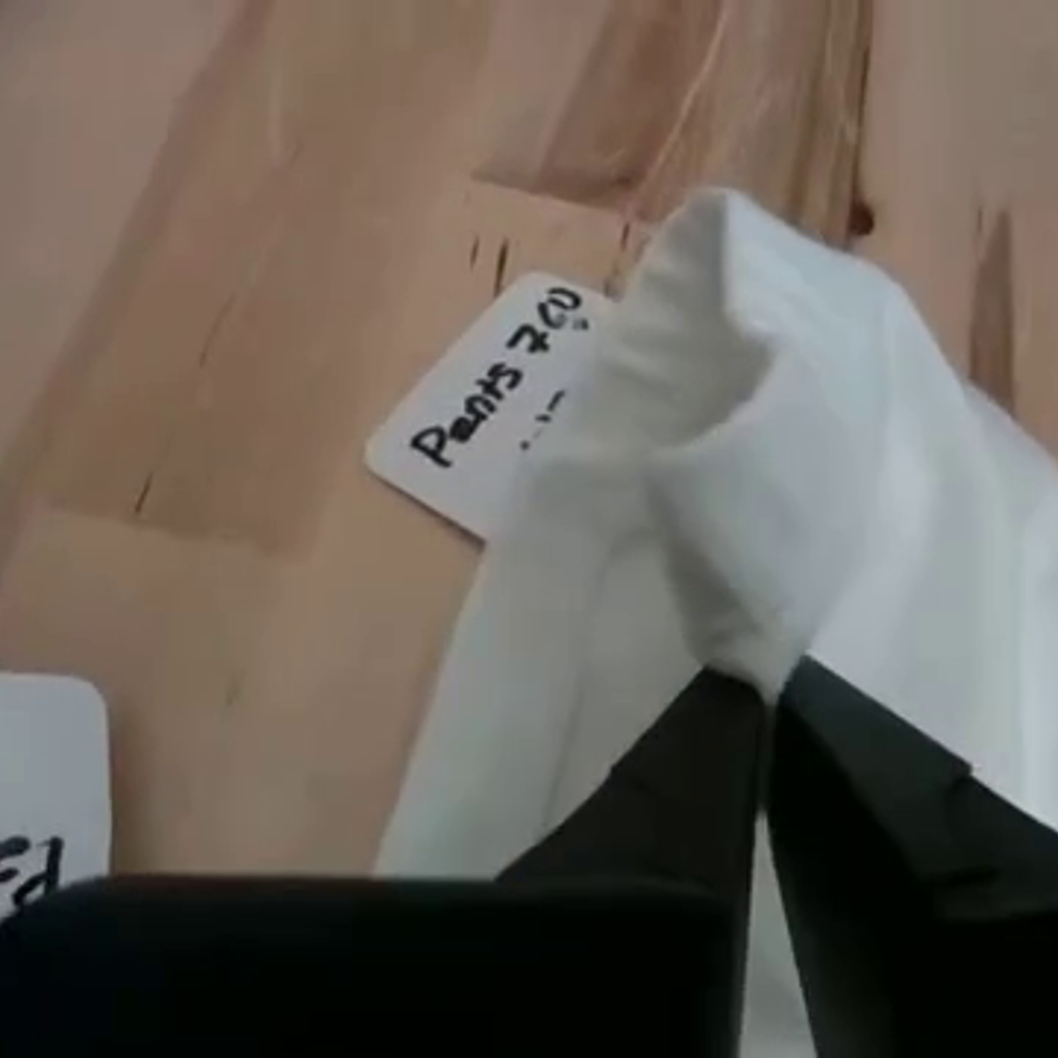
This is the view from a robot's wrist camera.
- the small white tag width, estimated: 0.022 m
